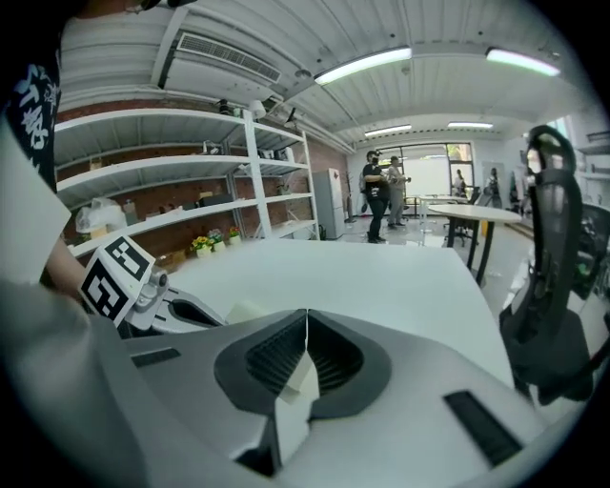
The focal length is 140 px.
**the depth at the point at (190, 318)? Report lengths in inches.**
About 7 in.

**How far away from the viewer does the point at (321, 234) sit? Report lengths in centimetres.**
About 308 cm.

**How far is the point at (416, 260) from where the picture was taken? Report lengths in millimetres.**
About 334 mm.

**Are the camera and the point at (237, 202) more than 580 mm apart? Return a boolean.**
True

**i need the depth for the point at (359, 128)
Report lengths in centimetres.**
About 327 cm.

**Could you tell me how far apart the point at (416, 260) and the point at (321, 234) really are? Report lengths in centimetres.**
About 276 cm.

